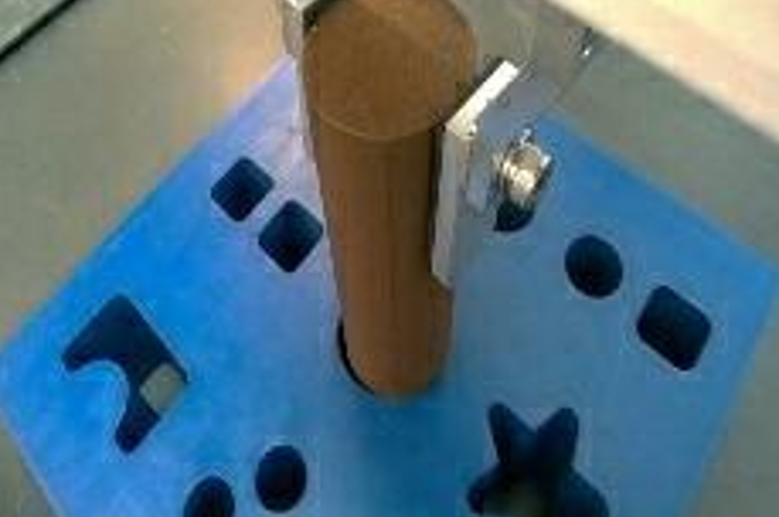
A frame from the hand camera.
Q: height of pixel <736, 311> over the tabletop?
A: Approx. 5.0cm.
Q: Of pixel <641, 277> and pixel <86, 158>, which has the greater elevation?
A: Pixel <641, 277>.
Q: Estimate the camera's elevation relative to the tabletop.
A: Approx. 23.1cm.
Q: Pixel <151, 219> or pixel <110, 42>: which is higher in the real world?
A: Pixel <151, 219>.
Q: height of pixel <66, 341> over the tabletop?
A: Approx. 5.1cm.
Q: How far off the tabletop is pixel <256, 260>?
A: Approx. 5.1cm.
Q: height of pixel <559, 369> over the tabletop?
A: Approx. 5.0cm.
